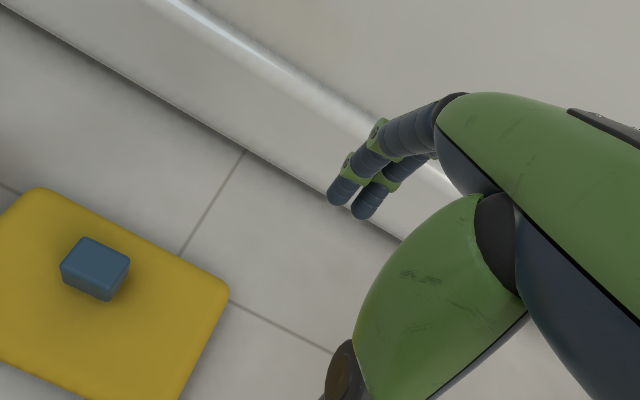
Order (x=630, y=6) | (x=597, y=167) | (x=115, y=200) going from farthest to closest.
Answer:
(x=115, y=200) > (x=630, y=6) > (x=597, y=167)

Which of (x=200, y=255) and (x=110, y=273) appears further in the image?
(x=200, y=255)

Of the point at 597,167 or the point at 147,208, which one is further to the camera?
the point at 147,208

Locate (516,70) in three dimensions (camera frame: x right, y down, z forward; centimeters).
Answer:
(16.2, -10.7, 32.8)

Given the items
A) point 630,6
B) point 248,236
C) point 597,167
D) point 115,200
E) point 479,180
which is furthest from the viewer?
point 248,236

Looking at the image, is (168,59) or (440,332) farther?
(168,59)

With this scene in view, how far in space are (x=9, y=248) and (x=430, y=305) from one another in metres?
0.351

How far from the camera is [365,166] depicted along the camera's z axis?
19.4 cm

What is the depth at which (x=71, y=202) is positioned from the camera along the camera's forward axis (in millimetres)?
350

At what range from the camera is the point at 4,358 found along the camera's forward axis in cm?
28.5

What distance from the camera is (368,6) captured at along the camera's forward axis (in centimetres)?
32.7

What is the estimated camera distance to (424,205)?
0.456 m

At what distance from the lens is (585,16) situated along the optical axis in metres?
0.284

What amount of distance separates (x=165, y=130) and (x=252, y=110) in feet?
0.363

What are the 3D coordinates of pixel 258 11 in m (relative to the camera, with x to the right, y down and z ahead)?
(-0.056, -0.171, 0.361)

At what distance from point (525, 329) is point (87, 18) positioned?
0.662 metres

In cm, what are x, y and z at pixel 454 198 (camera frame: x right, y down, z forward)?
(14.7, -0.2, 43.4)

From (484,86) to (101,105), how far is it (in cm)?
39.5

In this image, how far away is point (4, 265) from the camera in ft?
0.996

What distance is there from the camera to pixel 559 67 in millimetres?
316

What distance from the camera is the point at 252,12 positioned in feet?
1.194

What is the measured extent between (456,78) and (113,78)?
37.7 cm

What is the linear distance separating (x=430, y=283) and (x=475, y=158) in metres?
0.031
